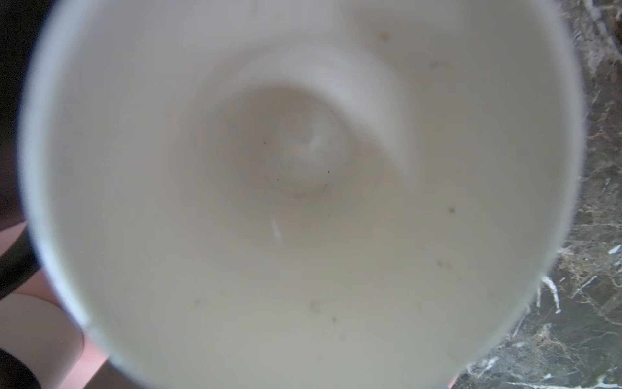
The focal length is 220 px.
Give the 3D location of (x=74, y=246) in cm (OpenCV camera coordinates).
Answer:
(-4.7, 1.0, 4.3)

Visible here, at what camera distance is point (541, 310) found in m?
0.20

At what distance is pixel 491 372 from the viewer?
8.49 inches

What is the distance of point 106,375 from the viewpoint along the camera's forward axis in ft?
0.39

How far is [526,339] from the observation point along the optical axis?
8.19 inches

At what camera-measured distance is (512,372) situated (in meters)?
0.22

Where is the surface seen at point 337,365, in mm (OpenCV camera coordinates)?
(7, 40, 54)

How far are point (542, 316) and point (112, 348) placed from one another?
31.0 cm

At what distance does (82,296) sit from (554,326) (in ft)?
1.11

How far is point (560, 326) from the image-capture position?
208mm

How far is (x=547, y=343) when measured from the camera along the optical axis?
21.3 cm

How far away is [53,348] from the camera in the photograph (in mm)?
131

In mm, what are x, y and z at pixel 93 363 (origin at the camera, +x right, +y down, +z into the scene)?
(-156, 114, 156)

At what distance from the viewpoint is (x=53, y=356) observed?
130 mm
